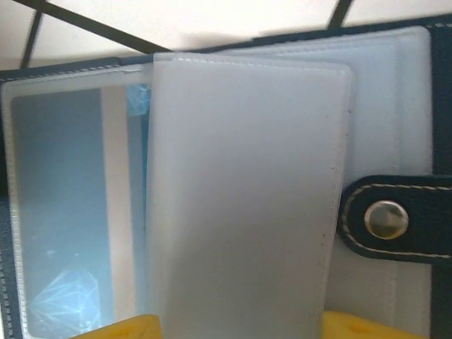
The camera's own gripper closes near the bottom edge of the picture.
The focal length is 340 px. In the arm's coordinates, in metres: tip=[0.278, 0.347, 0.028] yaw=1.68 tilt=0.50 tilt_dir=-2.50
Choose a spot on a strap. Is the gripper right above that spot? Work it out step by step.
Strap: at (432, 219)
Going straight down, the gripper lands at: (241, 325)
Gap right in the image ≈ 0.048 m
Gap up in the image ≈ 0.031 m
Image right, in the arm's axes = (cos(yaw), sin(yaw)) = (cos(1.68), sin(1.68)) = (-0.109, 0.994)
Image up, in the arm's axes = (-sin(yaw), cos(yaw)) = (-0.994, -0.109)
Move = gap right × image right + gap up × image up = 0.048 × (-0.109, 0.994) + 0.031 × (-0.994, -0.109) = (-0.036, 0.044) m
Goal = tip + move = (0.278, 0.347) + (-0.036, 0.044) = (0.242, 0.391) m
Distance to move = √((-0.036)² + 0.044²) = 0.057 m
Lined up (within 0.02 m)? 0.057 ≥ 0.02, so no
